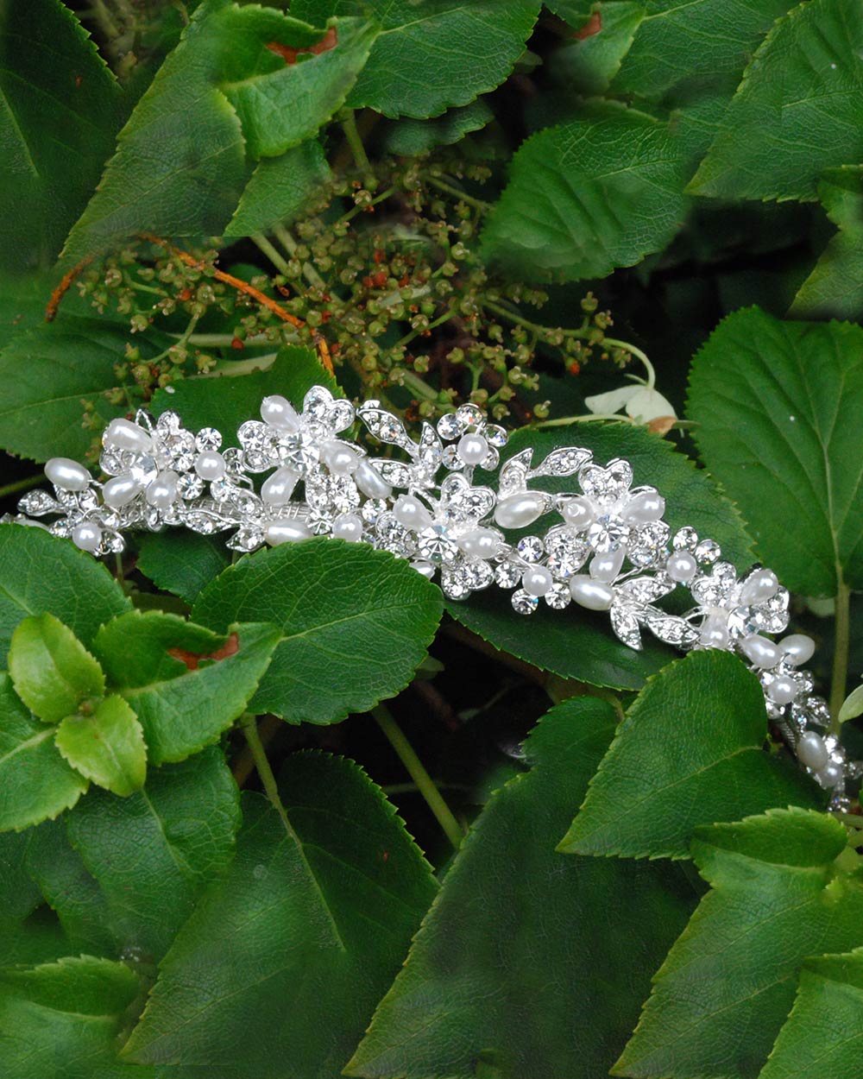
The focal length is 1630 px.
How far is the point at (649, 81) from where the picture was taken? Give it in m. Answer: 0.350 metres
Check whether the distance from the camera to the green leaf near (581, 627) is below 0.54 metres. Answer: Yes
